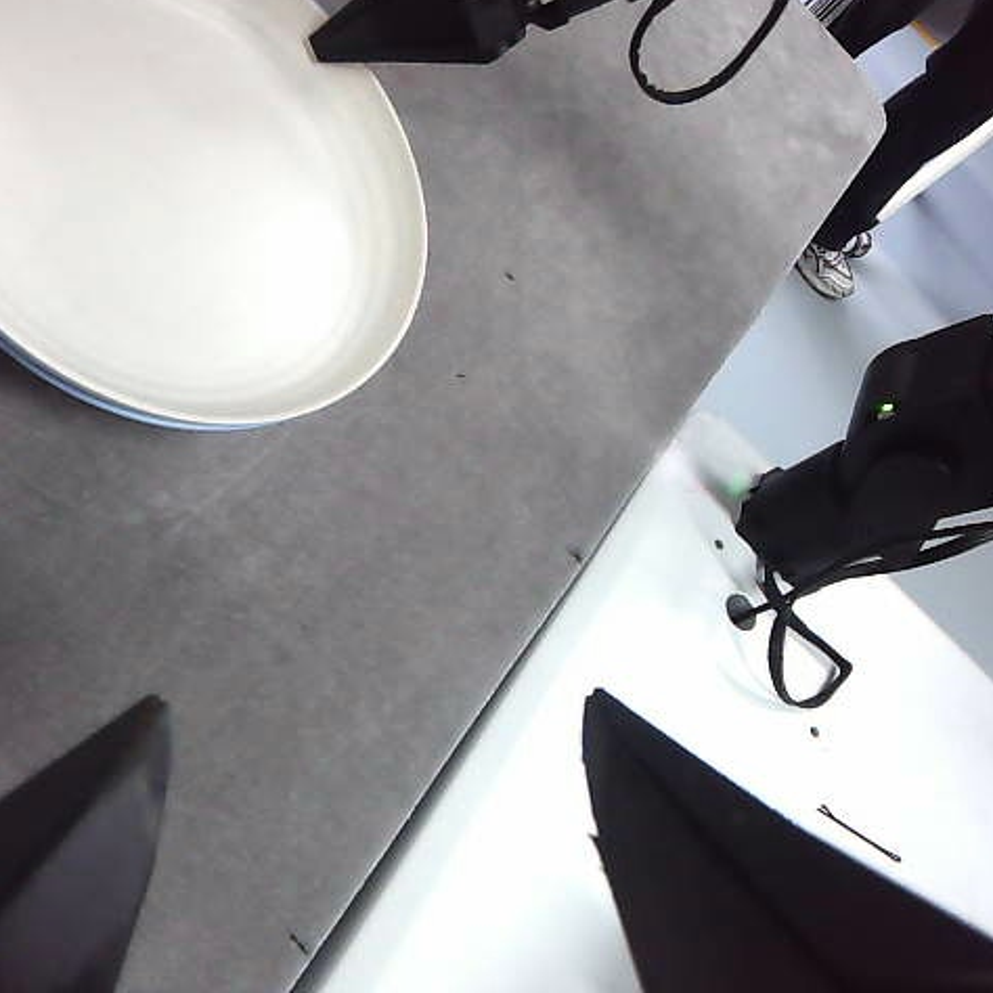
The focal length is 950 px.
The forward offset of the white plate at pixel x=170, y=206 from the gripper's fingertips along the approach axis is 0.336 m.
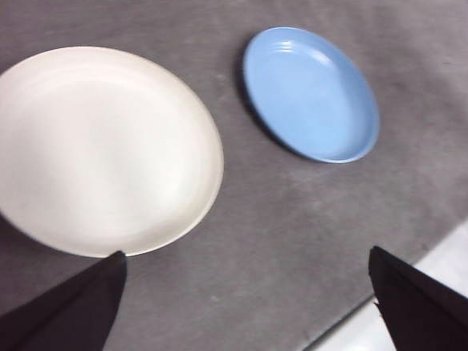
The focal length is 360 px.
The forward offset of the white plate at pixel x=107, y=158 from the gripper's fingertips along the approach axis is 0.212 m.
